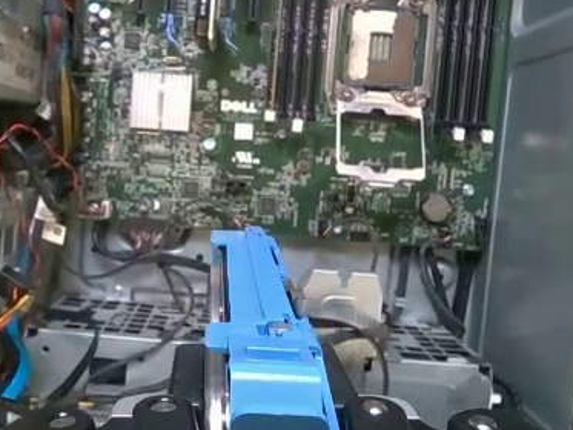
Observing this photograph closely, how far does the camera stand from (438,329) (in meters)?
0.48

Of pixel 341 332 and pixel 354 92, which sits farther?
pixel 354 92

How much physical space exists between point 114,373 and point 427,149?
10.79 inches

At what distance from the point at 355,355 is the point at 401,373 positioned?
0.03 meters

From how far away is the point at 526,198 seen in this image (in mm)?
419

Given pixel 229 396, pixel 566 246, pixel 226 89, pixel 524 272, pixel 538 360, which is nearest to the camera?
pixel 229 396

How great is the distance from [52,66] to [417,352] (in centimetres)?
30.0

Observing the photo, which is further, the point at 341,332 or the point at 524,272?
the point at 524,272

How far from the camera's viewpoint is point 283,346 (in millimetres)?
127

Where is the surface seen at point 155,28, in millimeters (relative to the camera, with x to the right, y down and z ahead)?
(-96, -138, 437)

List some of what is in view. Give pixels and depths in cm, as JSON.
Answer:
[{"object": "open processor socket", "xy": [384, 52], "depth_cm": 45.3}, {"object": "disk", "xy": [258, 312], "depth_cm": 15.3}]

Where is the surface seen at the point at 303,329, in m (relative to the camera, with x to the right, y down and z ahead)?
(0.004, 0.026, 0.141)

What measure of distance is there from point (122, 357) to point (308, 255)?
166 mm

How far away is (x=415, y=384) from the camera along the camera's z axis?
1.291 ft

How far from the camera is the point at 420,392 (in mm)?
394

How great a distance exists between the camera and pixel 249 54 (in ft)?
1.46

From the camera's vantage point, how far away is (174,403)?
111 millimetres

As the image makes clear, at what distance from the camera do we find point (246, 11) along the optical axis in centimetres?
43.9
